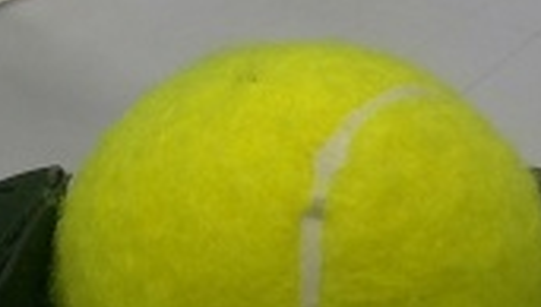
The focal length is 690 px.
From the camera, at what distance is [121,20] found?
30.8 centimetres

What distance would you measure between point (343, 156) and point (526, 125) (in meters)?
0.199

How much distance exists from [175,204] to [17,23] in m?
0.278

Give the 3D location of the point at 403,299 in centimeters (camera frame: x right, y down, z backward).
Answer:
(1.1, 1.2, -5.6)

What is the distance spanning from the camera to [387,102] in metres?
0.062

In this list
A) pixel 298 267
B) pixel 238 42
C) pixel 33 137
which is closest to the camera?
pixel 298 267

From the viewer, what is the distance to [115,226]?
61 mm

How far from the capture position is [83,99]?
25.7cm

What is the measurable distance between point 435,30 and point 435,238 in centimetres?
24.9

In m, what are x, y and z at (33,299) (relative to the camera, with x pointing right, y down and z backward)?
(-0.025, 0.015, -0.069)

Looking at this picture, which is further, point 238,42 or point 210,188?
point 238,42

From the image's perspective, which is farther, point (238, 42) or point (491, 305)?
point (238, 42)

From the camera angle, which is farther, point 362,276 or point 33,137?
point 33,137

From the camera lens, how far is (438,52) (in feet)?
0.916

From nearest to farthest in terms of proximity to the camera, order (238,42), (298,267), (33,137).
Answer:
(298,267), (33,137), (238,42)

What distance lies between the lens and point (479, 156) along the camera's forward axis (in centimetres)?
6.3

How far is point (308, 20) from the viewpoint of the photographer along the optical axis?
0.303m

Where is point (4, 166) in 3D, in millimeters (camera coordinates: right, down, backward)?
(-89, 4, -225)

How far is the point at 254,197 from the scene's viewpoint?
0.187ft

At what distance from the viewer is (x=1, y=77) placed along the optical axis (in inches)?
10.69

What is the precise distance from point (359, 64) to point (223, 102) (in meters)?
0.014

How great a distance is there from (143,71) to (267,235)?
0.739 ft
